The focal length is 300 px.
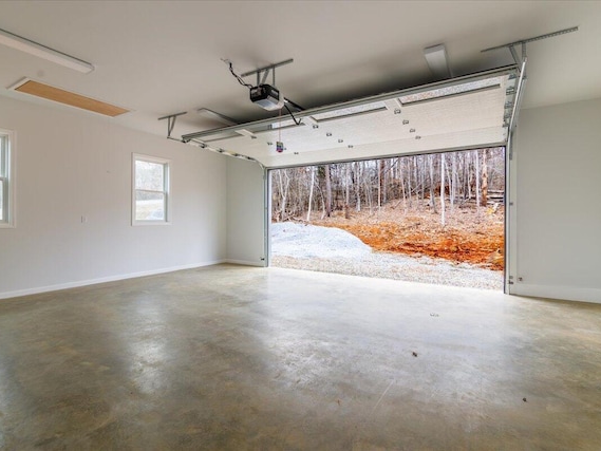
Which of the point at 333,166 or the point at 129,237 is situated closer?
the point at 129,237

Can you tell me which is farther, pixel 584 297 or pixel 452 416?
pixel 584 297

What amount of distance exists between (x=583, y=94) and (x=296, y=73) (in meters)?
4.05

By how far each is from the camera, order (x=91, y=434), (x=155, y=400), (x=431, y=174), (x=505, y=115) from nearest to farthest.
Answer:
(x=91, y=434)
(x=155, y=400)
(x=505, y=115)
(x=431, y=174)

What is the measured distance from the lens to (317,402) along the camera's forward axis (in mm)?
2035

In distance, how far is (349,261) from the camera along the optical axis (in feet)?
26.8

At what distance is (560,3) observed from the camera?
2463mm

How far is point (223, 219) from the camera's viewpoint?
827 cm

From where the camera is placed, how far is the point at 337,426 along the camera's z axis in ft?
5.91

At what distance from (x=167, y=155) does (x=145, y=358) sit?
5243 mm

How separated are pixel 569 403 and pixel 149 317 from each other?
13.3 ft

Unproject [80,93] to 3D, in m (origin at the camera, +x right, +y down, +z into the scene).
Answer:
(-3.07, -1.85, 4.17)

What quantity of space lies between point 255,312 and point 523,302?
154 inches

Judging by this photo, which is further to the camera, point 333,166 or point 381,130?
point 333,166

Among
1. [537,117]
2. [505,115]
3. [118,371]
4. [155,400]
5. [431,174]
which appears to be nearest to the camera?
[155,400]

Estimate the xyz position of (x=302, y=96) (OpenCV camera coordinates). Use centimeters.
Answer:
(3, -182, 431)

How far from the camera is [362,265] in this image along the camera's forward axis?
26.1ft

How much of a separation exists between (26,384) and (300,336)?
225 centimetres

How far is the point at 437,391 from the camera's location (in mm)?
2195

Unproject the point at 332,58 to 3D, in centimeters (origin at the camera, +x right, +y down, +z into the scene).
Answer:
(34, -180, 329)

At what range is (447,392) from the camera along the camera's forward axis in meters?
2.18

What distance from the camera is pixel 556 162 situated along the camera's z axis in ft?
15.5

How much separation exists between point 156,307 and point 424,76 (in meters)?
4.55
